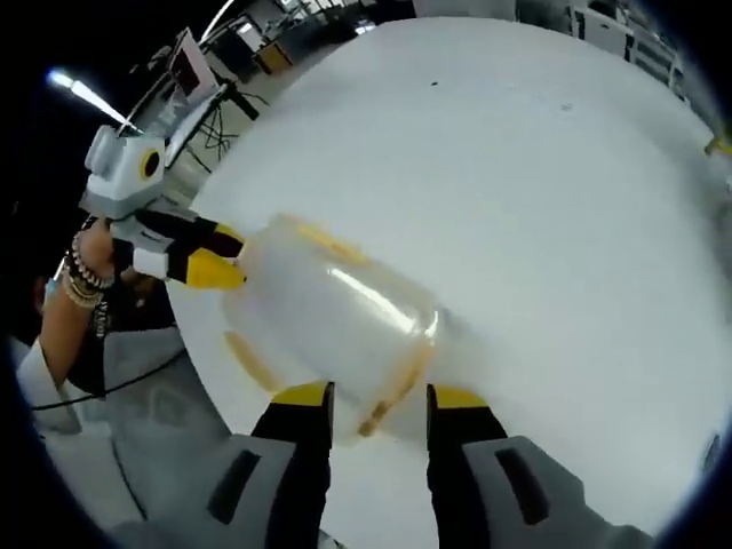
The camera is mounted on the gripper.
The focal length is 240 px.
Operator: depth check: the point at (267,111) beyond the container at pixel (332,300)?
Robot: yes
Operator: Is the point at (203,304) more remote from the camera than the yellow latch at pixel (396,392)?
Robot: yes
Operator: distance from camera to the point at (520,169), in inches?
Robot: 7.8 inches.
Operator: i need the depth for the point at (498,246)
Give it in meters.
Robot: The point at (498,246) sits about 0.187 meters away.
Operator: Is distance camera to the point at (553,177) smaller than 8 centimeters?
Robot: no
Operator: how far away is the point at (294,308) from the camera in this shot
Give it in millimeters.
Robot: I'd say 245 millimeters.
